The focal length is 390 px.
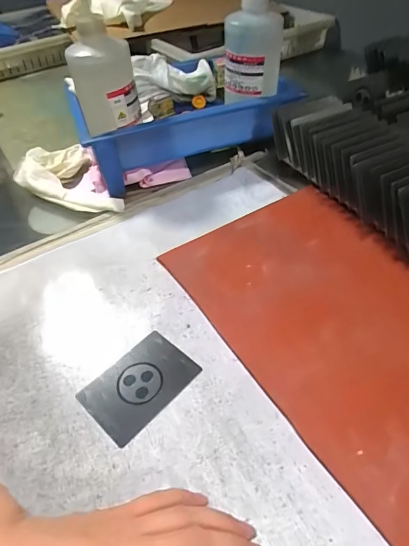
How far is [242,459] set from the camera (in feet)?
0.919

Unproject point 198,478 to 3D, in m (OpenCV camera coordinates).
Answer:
(-0.004, 0.141, 0.273)

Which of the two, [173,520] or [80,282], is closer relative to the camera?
[173,520]

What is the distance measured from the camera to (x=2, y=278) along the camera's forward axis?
0.433 metres

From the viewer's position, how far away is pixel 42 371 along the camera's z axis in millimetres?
339

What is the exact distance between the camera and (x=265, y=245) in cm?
42.2

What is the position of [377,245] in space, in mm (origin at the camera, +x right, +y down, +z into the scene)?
(183, -29, 413)

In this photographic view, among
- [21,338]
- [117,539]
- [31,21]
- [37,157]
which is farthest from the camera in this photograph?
[31,21]

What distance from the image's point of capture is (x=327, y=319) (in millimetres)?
350

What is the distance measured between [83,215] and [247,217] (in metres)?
0.213

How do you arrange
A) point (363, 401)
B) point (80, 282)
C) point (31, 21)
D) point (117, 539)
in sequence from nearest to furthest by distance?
point (117, 539)
point (363, 401)
point (80, 282)
point (31, 21)

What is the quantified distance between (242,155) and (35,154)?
11.80 inches

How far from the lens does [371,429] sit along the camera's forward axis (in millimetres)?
282

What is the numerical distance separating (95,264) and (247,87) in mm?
300

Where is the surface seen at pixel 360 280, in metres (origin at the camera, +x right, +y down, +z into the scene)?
(0.149, 0.007, 0.374)

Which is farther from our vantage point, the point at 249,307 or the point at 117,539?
the point at 249,307

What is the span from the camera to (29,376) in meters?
0.337

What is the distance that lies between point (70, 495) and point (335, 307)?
0.257 metres

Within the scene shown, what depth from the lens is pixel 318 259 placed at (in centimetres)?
40.3

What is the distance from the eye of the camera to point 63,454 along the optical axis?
291 mm

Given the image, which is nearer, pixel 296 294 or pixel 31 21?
pixel 296 294

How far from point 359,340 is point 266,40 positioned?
1.384ft

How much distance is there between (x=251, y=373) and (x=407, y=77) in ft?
1.783
